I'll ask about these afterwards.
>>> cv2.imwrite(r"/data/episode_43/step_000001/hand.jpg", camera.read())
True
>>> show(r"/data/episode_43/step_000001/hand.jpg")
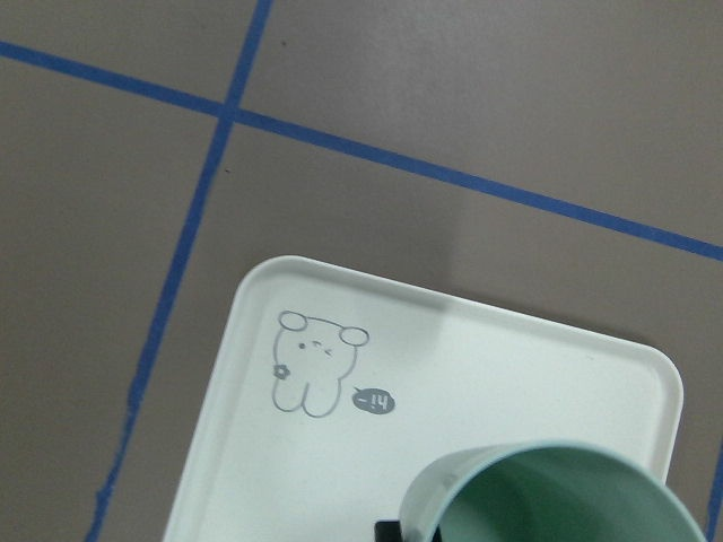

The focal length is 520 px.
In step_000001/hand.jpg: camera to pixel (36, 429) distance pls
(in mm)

322 millimeters.

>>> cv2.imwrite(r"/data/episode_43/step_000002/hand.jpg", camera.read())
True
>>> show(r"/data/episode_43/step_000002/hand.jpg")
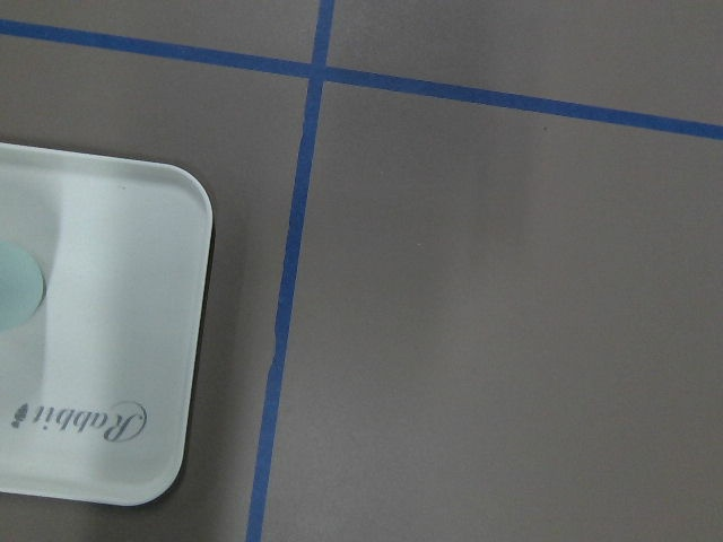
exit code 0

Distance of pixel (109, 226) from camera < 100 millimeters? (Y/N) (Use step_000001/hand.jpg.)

N.

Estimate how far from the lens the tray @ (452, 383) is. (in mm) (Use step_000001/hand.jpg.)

350 millimeters.

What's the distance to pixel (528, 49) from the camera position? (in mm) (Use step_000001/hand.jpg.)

369 millimeters.

